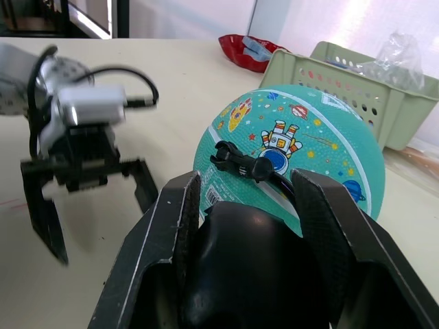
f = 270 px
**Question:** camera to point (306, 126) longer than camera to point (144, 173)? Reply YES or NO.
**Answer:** NO.

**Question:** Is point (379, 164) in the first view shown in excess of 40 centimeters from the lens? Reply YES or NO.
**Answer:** NO.

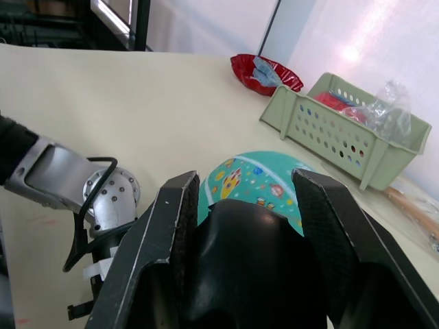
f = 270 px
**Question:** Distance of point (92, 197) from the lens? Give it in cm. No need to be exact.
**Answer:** 26 centimeters.

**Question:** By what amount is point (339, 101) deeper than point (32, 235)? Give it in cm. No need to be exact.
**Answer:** 39 centimeters.

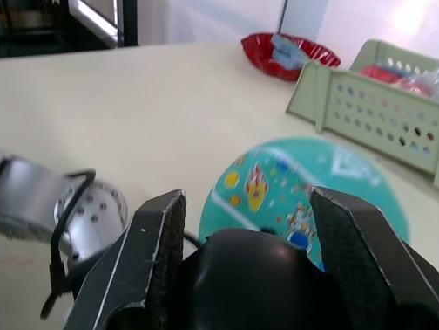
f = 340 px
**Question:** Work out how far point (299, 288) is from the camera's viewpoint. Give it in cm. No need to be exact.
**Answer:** 7 centimeters.

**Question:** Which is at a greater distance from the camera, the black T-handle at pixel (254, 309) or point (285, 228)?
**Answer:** Point (285, 228).

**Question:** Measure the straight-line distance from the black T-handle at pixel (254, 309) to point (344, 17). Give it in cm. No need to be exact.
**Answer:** 95 centimeters.

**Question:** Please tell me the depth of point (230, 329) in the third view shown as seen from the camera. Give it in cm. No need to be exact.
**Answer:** 6 centimeters.

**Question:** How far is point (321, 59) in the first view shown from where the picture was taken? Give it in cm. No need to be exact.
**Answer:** 70 centimeters.

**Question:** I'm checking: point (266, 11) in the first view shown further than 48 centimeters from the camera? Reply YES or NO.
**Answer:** YES.

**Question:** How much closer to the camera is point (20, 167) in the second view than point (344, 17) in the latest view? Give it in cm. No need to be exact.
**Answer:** 62 centimeters.

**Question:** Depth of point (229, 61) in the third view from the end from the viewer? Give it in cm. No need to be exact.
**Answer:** 75 centimeters.

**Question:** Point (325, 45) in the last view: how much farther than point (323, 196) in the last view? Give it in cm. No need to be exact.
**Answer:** 84 centimeters.

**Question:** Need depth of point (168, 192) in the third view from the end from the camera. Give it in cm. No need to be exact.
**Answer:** 8 centimeters.

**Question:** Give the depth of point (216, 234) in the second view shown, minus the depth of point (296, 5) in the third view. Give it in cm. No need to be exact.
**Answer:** -90 centimeters.

